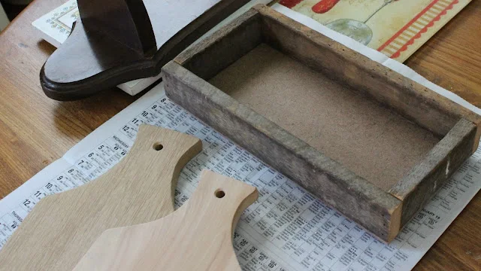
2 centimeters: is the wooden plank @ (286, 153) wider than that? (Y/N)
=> Y.
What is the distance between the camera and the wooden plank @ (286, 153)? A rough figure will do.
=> 105 centimeters.
